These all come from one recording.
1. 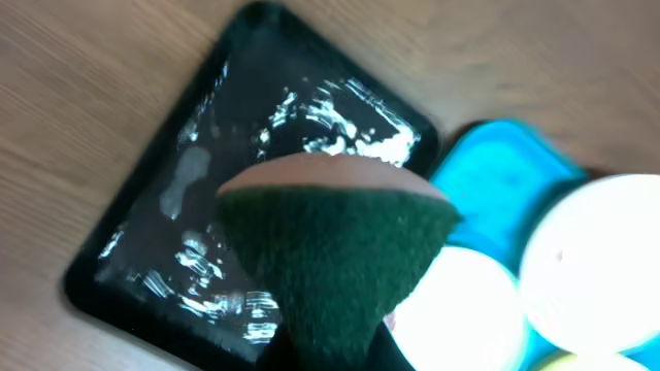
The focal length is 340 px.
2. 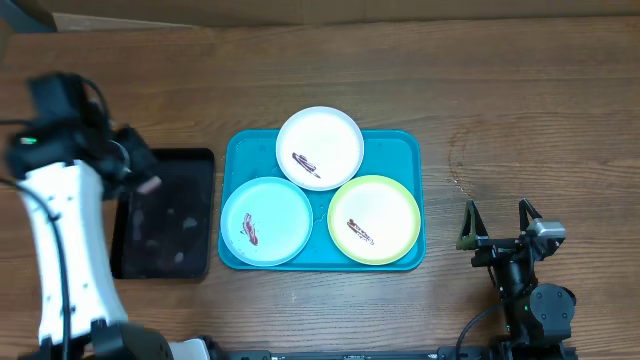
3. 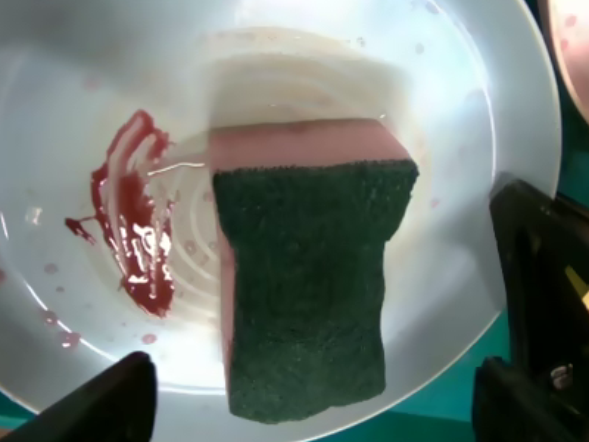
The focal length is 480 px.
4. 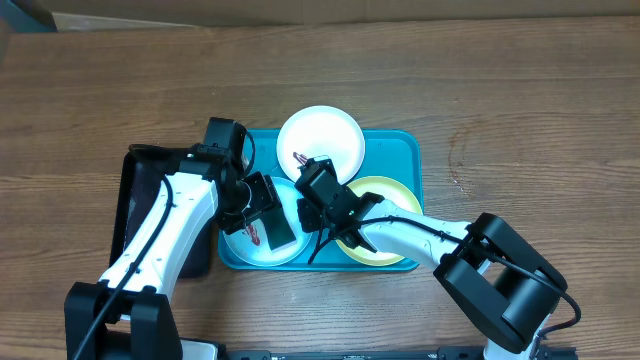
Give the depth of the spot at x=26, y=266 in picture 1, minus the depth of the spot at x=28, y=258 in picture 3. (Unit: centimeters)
11.9 cm
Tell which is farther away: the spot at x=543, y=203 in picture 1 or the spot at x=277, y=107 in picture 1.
the spot at x=543, y=203 in picture 1
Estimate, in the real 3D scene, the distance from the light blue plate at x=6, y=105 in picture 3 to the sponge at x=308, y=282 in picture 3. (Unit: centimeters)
9.2 cm
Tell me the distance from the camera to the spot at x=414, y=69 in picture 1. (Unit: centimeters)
29.3 cm
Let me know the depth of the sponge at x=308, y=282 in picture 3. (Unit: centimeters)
13.7 cm
